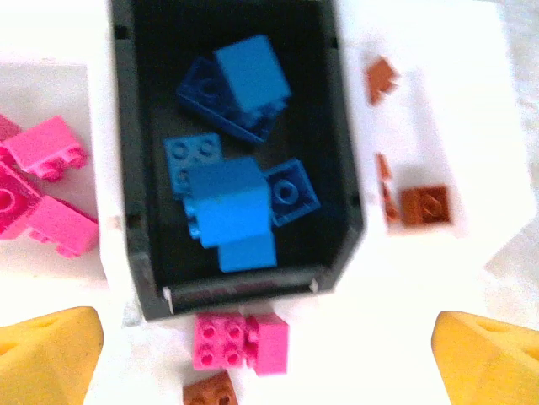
Input: If I push the pink lego at (47, 148) from its right side, will it move away from the centre or toward the centre of the photo?
Output: away from the centre
Input: In the camera's view, shifting the gripper which way, left or right, would narrow the sideways gap to the magenta brick at (19, 194)?
Output: left
Input: If the screen darkens row by row starting at the bottom, which of the pink brick at (59, 224) or the pink lego at (47, 148) goes dark first?
Output: the pink brick
